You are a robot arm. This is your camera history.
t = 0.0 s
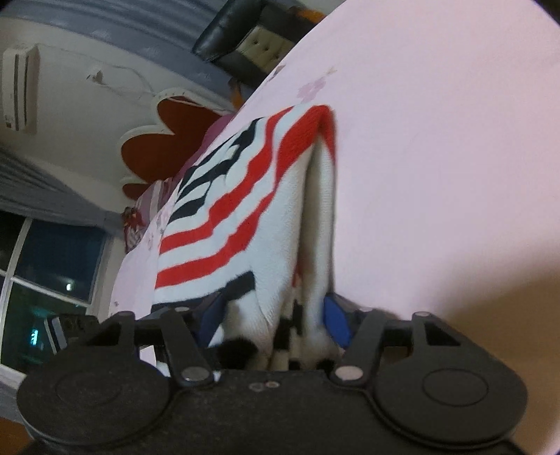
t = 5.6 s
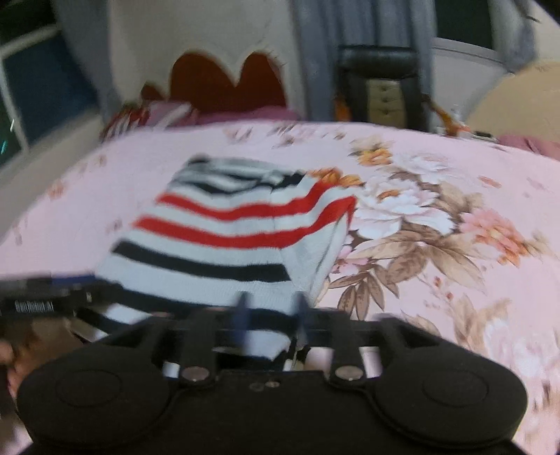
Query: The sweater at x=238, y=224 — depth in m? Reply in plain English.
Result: Looks like 0.254 meters.
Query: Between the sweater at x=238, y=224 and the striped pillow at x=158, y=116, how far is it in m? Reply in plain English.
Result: Around 1.610 meters, point to point.
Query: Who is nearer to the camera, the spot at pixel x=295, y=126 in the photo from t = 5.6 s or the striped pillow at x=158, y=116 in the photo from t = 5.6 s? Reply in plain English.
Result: The spot at pixel x=295, y=126 in the photo from t = 5.6 s is nearer.
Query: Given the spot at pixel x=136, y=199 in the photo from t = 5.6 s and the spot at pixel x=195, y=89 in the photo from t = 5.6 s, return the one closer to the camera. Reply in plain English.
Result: I'd say the spot at pixel x=136, y=199 in the photo from t = 5.6 s.
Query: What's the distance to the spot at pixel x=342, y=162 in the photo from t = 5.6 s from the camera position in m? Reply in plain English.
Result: 0.393 meters or so.
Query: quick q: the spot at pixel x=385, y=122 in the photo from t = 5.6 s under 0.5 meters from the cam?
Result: no
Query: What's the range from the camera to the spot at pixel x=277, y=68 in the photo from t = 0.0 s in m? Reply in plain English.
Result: That's 0.317 meters.
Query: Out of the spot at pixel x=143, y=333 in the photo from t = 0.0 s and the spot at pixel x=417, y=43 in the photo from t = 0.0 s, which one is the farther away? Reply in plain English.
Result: The farther one is the spot at pixel x=417, y=43 in the photo from t = 0.0 s.
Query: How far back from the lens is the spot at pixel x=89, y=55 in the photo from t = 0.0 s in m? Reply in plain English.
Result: Roughly 1.065 meters from the viewpoint.
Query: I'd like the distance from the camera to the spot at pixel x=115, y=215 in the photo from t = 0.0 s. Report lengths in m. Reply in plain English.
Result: Maybe 2.190 meters.
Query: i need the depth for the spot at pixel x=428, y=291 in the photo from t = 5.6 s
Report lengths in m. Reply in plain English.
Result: Somewhere near 0.204 meters.
